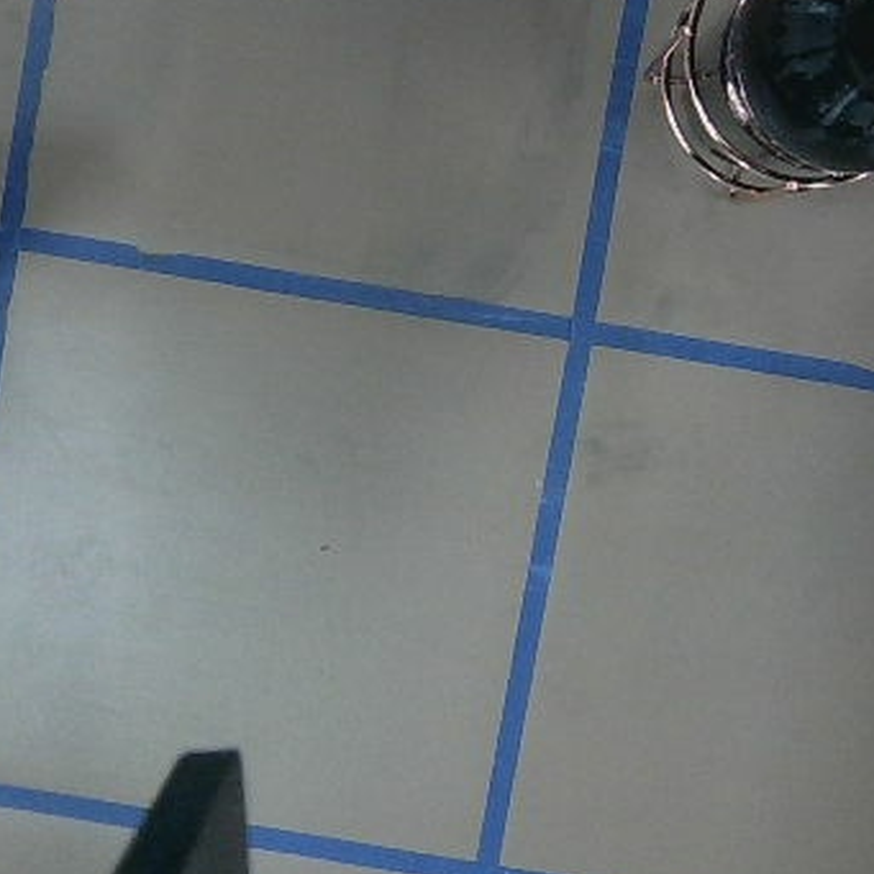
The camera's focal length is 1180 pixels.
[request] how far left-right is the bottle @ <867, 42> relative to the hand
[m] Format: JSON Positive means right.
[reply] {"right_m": 0.079}
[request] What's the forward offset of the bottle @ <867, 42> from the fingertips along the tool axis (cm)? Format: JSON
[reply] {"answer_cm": 15.6}
